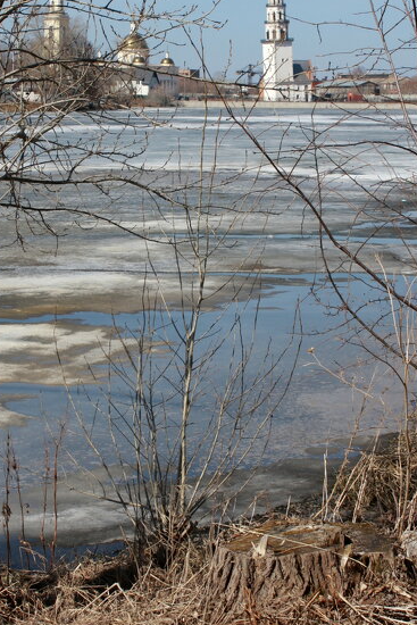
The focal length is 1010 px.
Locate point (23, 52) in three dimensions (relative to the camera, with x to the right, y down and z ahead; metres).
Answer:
(-0.90, -1.27, 4.89)

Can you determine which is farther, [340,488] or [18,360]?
[18,360]

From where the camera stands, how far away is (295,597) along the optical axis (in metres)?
4.13

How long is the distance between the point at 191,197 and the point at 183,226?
313 centimetres

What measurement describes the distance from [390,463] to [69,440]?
96.2 inches

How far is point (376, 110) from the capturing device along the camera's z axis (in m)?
4.28

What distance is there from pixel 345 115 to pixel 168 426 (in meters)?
4.00

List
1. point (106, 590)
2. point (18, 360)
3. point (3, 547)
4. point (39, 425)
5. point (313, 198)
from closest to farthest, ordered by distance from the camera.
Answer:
point (106, 590) → point (3, 547) → point (39, 425) → point (18, 360) → point (313, 198)

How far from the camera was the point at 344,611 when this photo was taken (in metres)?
4.06

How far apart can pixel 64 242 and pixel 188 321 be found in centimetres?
710

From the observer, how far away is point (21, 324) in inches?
440

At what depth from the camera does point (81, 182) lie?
15.7 feet

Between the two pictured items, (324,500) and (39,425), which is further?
(39,425)

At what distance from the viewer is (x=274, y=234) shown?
1851cm

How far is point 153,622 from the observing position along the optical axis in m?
4.36

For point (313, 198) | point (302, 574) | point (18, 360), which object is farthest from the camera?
point (313, 198)

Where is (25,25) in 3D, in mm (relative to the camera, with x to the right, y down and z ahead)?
(-870, -1365, 4773)

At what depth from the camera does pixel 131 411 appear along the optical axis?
327 inches

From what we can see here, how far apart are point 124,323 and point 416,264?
625 cm

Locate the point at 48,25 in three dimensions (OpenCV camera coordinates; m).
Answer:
(-0.79, -1.41, 4.93)

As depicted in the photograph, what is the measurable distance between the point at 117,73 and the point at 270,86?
0.87 metres

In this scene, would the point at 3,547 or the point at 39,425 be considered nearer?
the point at 3,547

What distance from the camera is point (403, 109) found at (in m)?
4.52
